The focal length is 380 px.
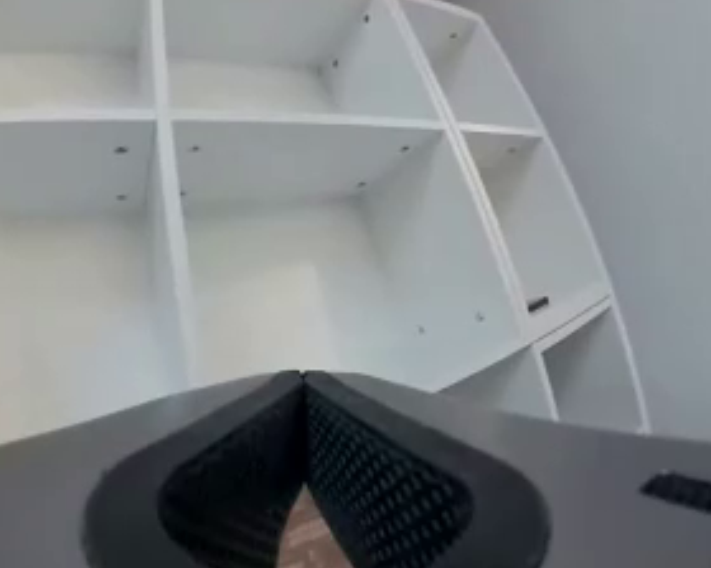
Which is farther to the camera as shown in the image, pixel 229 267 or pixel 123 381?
pixel 229 267

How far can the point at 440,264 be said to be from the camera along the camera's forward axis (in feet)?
1.952

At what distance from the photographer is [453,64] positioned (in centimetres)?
79.6

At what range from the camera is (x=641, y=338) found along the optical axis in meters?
0.893

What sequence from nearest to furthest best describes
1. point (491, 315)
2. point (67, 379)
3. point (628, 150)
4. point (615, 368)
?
1. point (67, 379)
2. point (491, 315)
3. point (615, 368)
4. point (628, 150)

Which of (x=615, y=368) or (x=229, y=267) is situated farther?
(x=615, y=368)

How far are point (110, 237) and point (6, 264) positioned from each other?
0.148 m

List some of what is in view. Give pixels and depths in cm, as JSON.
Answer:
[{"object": "white cabinet", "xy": [173, 201], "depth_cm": 30.3}]

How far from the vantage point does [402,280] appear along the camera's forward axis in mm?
672

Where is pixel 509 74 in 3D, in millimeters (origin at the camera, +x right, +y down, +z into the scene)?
(335, -420, 701)

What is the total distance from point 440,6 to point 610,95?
1.661 ft

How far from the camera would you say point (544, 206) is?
0.720 metres

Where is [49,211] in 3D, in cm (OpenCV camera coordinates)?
(-40.8, -7.8, 41.3)

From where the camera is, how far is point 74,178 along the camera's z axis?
14.21 inches

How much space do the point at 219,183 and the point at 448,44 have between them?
638 millimetres

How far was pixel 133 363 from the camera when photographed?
46.0 cm

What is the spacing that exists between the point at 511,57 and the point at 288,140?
0.921 metres

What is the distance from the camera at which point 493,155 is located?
0.709 meters
